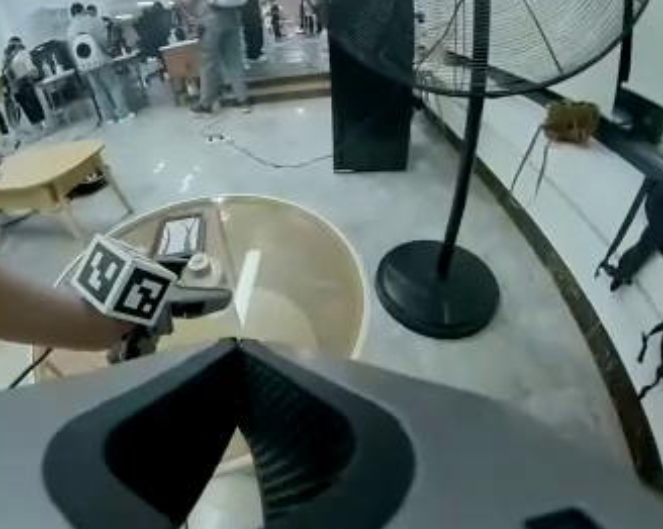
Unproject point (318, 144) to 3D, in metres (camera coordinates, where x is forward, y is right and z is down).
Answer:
(2.063, -0.066, -0.839)

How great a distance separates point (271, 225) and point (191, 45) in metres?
3.464

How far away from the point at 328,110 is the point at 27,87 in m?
4.231

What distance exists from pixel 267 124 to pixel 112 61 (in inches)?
93.99

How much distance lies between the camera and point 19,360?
0.839 meters

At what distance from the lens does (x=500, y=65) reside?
54.2 cm

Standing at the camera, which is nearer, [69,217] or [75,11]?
[69,217]

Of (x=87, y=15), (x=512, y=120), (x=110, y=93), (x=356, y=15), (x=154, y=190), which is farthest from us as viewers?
(x=110, y=93)

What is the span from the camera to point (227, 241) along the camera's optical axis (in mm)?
668

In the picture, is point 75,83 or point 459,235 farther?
point 75,83

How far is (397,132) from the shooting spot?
1.564m

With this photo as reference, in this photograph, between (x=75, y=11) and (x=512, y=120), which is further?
(x=75, y=11)

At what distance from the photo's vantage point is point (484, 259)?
1274 mm

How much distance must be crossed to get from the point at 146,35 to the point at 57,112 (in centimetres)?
188.7

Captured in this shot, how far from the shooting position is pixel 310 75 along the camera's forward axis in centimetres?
309.9

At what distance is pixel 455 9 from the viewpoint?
1.754ft

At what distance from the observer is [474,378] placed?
0.943 metres

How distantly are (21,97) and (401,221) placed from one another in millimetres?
5031

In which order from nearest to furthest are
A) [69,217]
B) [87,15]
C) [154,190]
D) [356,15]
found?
1. [356,15]
2. [69,217]
3. [154,190]
4. [87,15]

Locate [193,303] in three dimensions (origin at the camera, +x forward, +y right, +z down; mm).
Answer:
(352, -164, 54)

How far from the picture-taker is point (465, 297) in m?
1.071

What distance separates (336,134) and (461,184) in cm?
92.4

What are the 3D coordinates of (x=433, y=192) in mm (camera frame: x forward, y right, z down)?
(1597, 538, -352)
